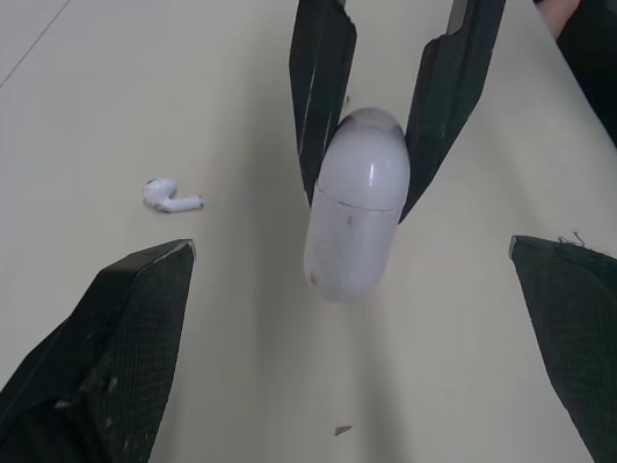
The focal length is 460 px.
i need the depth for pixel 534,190 0.24 m
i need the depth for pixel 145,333 0.07 m
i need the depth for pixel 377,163 0.10 m
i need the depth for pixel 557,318 0.08 m
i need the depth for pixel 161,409 0.08 m
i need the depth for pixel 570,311 0.08 m
